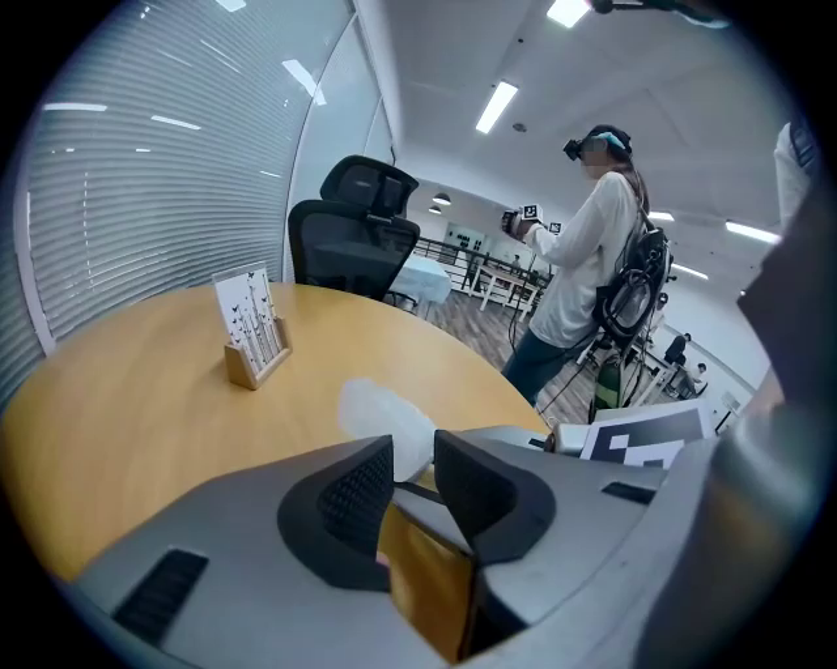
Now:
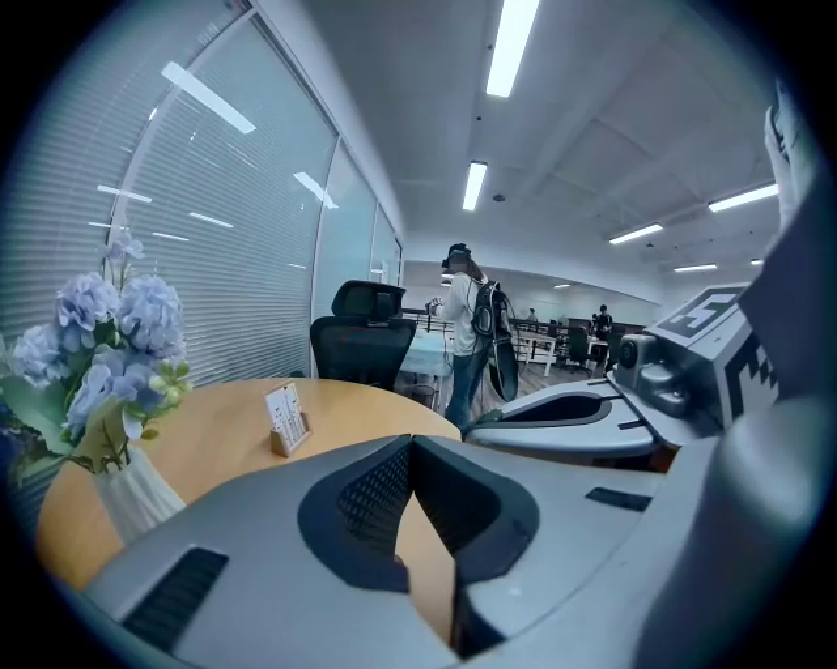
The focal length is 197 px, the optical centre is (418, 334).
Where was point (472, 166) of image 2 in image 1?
[500, 86]
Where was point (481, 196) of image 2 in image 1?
[501, 121]
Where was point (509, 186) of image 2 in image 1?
[534, 119]
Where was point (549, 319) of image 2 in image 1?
[532, 268]
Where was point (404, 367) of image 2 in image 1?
[393, 286]
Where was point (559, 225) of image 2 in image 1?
[571, 177]
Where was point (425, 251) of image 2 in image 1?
[421, 168]
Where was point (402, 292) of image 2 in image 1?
[412, 186]
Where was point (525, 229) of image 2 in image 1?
[535, 170]
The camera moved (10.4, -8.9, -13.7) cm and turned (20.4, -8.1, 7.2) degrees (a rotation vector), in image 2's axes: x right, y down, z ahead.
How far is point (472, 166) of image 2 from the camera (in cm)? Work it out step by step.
Same point in image 1: (500, 86)
Lens distortion: too large to triangulate
Depth ≈ 202.6 cm
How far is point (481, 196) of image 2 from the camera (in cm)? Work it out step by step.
Same point in image 1: (501, 121)
Lens distortion: too large to triangulate
Depth ≈ 308.3 cm
